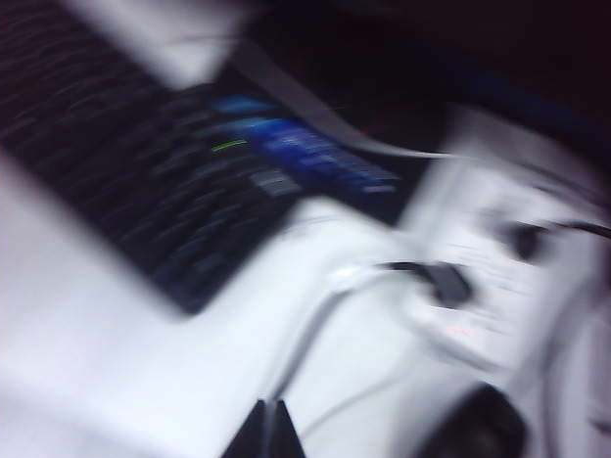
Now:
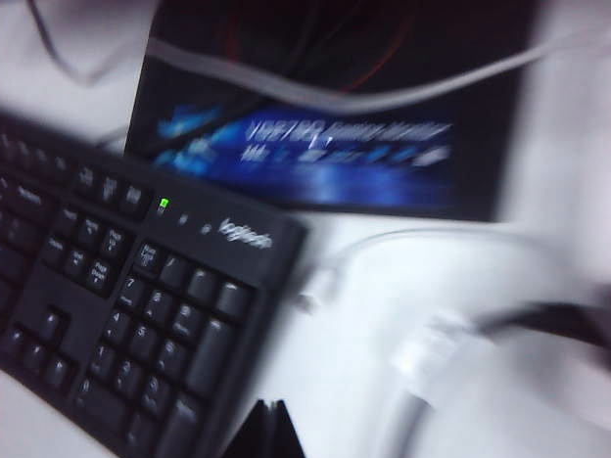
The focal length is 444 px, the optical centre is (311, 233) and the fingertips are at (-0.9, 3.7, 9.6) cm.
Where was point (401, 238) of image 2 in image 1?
[345, 223]
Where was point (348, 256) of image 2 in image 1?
[314, 222]
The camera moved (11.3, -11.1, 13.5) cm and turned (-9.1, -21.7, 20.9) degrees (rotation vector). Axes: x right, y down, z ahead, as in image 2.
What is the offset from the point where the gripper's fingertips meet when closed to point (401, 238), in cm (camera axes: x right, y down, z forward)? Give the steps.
Same point in image 1: (345, 223)
Lens distortion: small
With the camera's turn undone = (345, 223) rotated by (9.1, 21.7, -20.9) degrees = (506, 101)
Disparity in y = 101 - 238 = -137 px
Pixels from centre = 101 - 233 = -132 px
Depth = (focal length * move down - pixels from centre * move ahead) / disparity = (444 * (-11.1) - (-132) * 13.5) / (-137) = (-4928.4 - (-1782)) / (-137) = -3146.4 / (-137) = 23.0 cm
Right of the camera = (x - centre x) * depth / focal length = (401 - 311) * 23.0 / 444 = 4.7 cm
Down from the camera = (y - centre y) * depth / focal length = (238 - 233) * 23.0 / 444 = 0.3 cm
From the fingertips = (right, down, depth) - fingertips = (4.7, 0.3, 23.0) - (-0.9, 3.7, 9.6) = (5.6, -3.4, 13.4) cm
Would closing now pinch that exact spot? no
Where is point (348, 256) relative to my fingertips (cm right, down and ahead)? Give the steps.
Same point in image 1: (314, 222)
Lens distortion: small
With the camera's turn undone = (314, 222) rotated by (9.1, 21.7, -20.9) degrees = (471, 115)
Disparity in y = 115 - 256 = -141 px
Pixels from centre = 115 - 233 = -118 px
Depth = (focal length * move down - pixels from centre * move ahead) / disparity = (444 * (-11.1) - (-118) * 13.5) / (-141) = (-4928.4 - (-1593)) / (-141) = -3335.4 / (-141) = 23.7 cm
Right of the camera = (x - centre x) * depth / focal length = (348 - 311) * 23.7 / 444 = 2.0 cm
Down from the camera = (y - centre y) * depth / focal length = (256 - 233) * 23.7 / 444 = 1.2 cm
From the fingertips = (right, down, depth) - fingertips = (2.0, 1.2, 23.7) - (-0.9, 3.7, 9.6) = (2.9, -2.5, 14.1) cm
Would closing now pinch that exact spot? no
